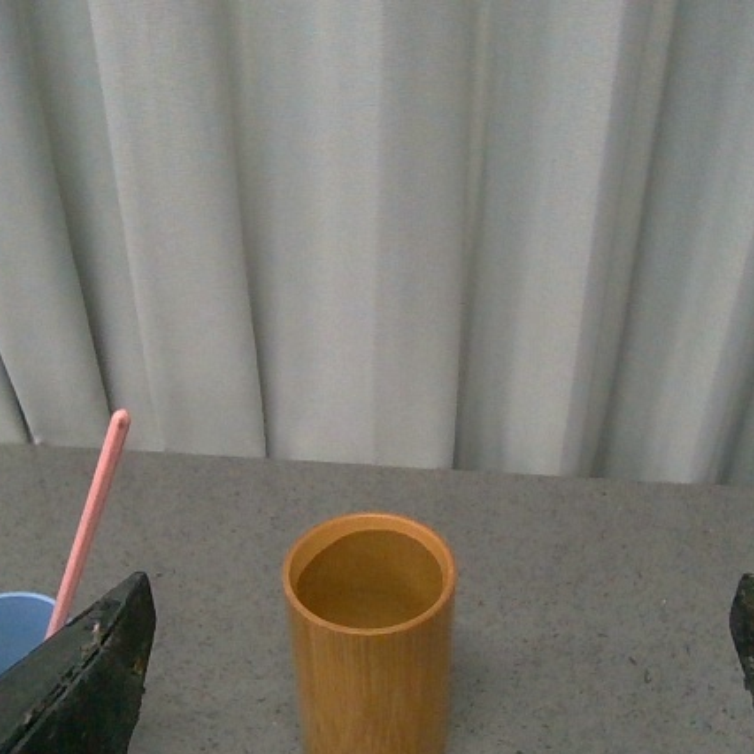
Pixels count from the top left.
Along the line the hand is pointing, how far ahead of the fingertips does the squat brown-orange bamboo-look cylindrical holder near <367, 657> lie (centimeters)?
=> 14.2 centimeters.
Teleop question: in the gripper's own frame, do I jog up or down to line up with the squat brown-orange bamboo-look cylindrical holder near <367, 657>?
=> Down.
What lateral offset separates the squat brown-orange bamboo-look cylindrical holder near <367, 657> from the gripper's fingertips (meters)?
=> Left by 0.010 meters.
